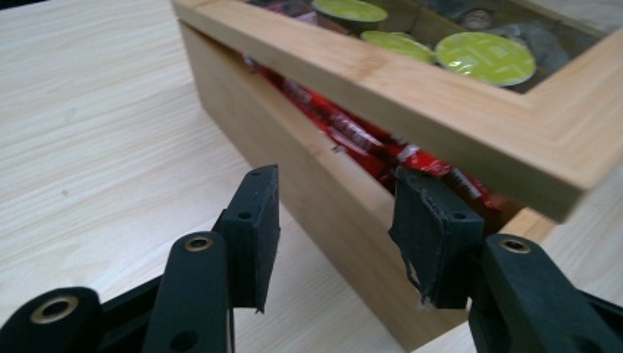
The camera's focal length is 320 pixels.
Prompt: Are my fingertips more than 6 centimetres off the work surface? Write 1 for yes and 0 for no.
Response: 1

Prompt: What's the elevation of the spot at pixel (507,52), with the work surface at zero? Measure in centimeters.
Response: 8.3 centimetres

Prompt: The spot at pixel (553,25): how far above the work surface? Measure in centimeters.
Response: 7.2 centimetres

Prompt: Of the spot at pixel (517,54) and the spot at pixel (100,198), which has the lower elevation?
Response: the spot at pixel (100,198)

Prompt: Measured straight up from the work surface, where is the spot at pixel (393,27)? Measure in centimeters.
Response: 6.4 centimetres

